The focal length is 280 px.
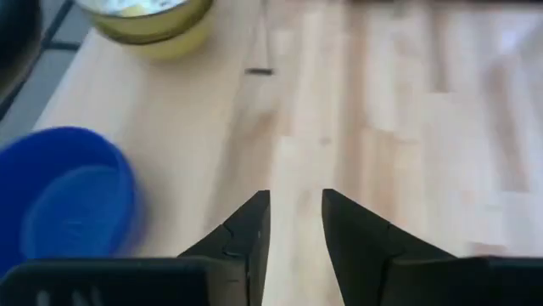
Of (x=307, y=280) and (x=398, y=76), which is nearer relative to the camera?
(x=307, y=280)

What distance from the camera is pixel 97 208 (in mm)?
241

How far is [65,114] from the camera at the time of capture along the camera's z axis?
0.291 m

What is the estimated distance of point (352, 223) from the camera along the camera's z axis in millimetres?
77

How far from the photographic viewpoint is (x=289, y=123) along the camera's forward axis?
30.5 cm

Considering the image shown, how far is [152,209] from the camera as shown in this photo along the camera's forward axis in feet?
0.782

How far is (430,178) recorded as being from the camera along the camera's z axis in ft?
0.892

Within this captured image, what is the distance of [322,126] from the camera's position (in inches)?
11.81

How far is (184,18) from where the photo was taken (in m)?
0.230

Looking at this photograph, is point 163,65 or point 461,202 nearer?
point 461,202

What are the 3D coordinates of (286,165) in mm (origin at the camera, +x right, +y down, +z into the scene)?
(13, 10, 283)

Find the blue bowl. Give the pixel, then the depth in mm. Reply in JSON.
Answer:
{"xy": [69, 200], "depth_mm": 246}

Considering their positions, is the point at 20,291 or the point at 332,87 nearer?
the point at 20,291

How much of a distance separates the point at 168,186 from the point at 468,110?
0.325 m

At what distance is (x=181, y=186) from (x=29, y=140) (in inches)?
5.04

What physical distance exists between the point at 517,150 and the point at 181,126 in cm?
34.2

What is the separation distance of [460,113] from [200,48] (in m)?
0.299

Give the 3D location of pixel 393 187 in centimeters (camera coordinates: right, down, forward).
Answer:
(11.8, 3.1, 27.0)
